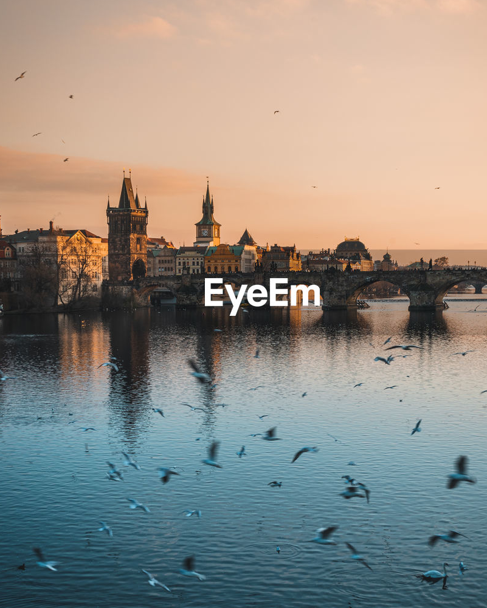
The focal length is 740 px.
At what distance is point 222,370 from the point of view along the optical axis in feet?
205

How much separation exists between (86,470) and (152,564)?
1030 cm

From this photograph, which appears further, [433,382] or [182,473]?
[433,382]

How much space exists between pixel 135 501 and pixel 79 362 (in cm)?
4085

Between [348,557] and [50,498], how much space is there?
38.5 ft

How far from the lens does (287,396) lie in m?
49.5

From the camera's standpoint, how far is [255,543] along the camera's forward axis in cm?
2333

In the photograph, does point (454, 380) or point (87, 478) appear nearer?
point (87, 478)

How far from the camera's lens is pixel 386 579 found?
2082 centimetres

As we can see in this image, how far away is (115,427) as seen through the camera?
1586 inches

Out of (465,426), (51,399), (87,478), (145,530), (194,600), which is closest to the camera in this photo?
(194,600)

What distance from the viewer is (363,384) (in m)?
54.2

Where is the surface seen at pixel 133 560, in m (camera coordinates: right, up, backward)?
(-3.31, -7.73, -22.44)

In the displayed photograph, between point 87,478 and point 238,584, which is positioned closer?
point 238,584

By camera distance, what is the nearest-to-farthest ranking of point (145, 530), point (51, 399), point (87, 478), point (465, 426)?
point (145, 530)
point (87, 478)
point (465, 426)
point (51, 399)

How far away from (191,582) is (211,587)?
691 millimetres

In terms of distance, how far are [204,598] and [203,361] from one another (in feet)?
158

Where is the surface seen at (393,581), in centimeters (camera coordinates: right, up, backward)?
(421, -783, -2074)

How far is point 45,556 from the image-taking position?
73.9 feet

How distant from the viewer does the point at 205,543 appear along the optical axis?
2348 cm

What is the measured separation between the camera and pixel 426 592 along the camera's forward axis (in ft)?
66.1

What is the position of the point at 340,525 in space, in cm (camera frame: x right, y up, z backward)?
(328, -751, -2501)

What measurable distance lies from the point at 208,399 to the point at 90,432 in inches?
431
